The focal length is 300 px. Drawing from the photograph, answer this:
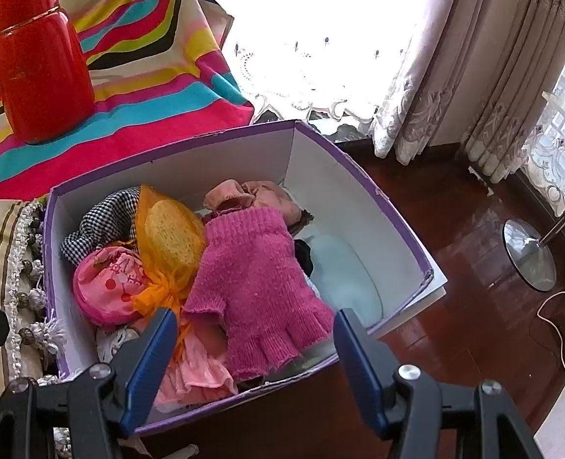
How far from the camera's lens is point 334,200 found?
13.59 inches

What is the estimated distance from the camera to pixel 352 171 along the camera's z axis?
1.012 ft

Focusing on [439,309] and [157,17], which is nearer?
[157,17]

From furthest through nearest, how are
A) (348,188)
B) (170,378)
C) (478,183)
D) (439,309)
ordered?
(478,183), (439,309), (348,188), (170,378)

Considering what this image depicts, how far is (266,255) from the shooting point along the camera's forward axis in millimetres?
247

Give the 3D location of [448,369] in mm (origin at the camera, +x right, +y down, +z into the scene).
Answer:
(568, 463, 825)

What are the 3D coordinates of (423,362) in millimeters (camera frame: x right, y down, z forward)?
(467, 428, 838)

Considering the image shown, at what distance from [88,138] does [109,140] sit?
0.114 feet

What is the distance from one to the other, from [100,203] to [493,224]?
1.613m

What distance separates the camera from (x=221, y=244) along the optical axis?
0.252 meters

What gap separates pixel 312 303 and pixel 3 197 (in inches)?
14.01

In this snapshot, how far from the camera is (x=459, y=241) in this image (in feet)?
3.830

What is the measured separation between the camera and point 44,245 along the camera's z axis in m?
0.192

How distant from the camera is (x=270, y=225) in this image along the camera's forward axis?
0.266 m

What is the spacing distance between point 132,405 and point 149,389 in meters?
0.014

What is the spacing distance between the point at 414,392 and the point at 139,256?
0.744 feet

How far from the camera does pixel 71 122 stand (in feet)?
0.993

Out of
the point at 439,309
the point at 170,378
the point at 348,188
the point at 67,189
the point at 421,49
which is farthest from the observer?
the point at 439,309

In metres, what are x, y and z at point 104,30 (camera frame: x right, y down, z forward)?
(-0.386, -0.455, 0.478)

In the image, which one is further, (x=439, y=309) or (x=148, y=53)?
(x=439, y=309)

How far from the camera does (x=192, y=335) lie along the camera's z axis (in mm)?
213

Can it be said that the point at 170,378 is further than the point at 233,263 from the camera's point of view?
No

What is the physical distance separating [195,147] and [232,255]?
0.134 meters
